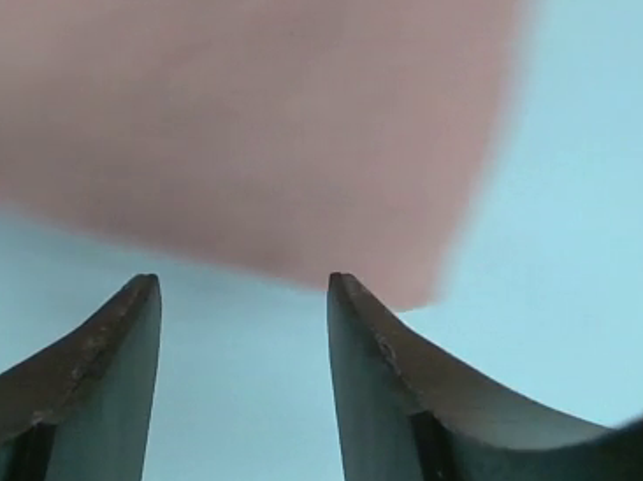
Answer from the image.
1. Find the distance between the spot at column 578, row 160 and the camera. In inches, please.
7.9 inches or so.
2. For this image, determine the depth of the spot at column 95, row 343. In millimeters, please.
Its depth is about 102 millimeters.
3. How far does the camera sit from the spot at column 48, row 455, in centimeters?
The depth is 6.9 centimeters.
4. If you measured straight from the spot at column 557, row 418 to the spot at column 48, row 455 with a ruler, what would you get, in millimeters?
Estimated: 55 millimeters.
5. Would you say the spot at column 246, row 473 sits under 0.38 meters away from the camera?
yes
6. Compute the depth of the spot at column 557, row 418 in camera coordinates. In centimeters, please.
It's roughly 7.9 centimeters from the lens.
